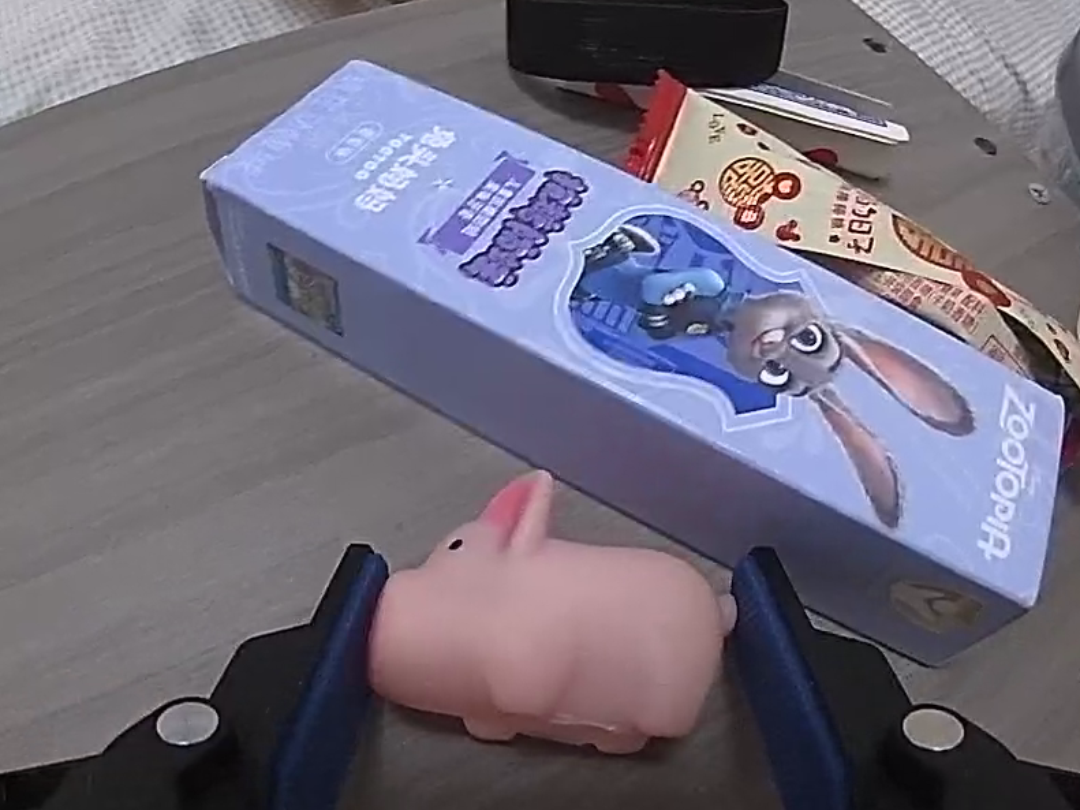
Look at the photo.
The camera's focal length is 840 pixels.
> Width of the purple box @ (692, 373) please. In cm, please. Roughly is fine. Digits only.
5
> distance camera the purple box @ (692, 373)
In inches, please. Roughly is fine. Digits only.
5
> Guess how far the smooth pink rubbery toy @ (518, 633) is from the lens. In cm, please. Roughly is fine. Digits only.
10
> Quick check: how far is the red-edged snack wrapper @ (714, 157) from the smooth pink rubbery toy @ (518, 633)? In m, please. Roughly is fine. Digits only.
0.11
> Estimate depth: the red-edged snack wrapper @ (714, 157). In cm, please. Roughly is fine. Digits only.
17
